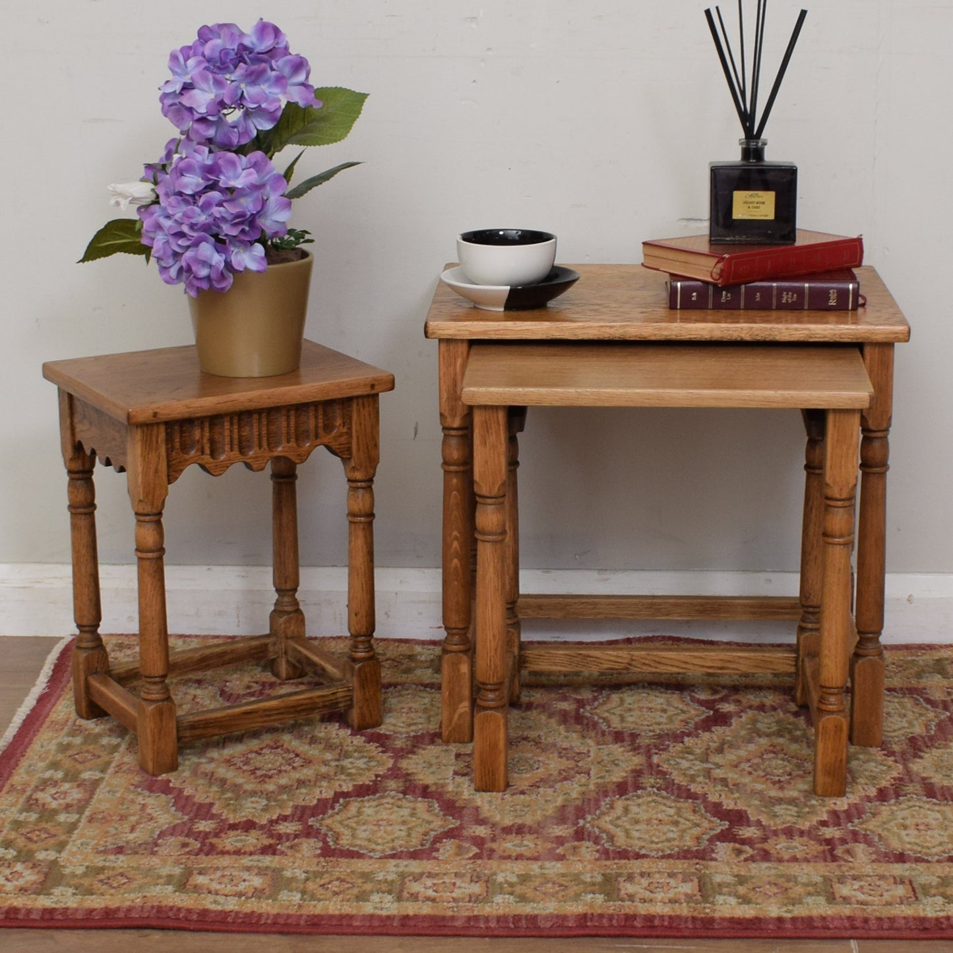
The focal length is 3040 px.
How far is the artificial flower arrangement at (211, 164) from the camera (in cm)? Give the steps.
Opposite edges: (277, 26), (166, 283)
True span ≈ 29.3 cm
Span in pixels = √((277 − 166)² + (283 − 26)²) = 280 px
Distance from the camera = focal length × true span ÷ span in pixels = 3040 × 29.3 ÷ 280 = 318.1 cm
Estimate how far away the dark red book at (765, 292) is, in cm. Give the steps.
Opposite edges: (666, 290), (859, 290)
True span ≈ 20.7 cm
Span in pixels = 859 − 666 = 193 px
Distance from the camera = focal length × true span ÷ span in pixels = 3040 × 20.7 ÷ 193 = 326.1 cm
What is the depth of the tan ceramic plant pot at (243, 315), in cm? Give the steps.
Opposite edges: (269, 265), (269, 376)
True span ≈ 12.0 cm
Span in pixels = 376 − 265 = 111 px
Distance from the camera = focal length × true span ÷ span in pixels = 3040 × 12.0 ÷ 111 = 328.6 cm
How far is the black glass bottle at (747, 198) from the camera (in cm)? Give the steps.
Opposite edges: (752, 139), (752, 244)
True span ≈ 11.4 cm
Span in pixels = 244 − 139 = 105 px
Distance from the camera = focal length × true span ÷ span in pixels = 3040 × 11.4 ÷ 105 = 330.1 cm
